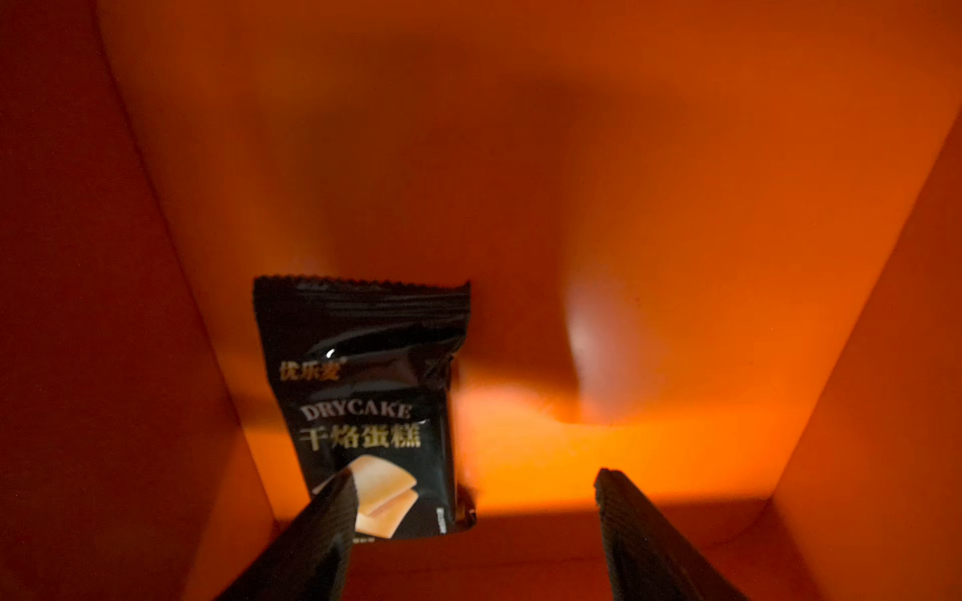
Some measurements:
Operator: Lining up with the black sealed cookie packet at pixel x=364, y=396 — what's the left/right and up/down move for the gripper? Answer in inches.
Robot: Slide 1.1 in left and 1.2 in up.
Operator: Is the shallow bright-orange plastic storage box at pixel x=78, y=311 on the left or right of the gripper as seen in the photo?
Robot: For the shallow bright-orange plastic storage box at pixel x=78, y=311, it's left.
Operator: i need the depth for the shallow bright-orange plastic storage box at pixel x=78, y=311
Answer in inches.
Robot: 2.3 in from the camera.
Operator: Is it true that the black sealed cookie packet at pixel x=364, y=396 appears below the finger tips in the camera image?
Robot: No.
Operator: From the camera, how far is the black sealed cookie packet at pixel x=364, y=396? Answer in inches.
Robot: It's 3.3 in away.
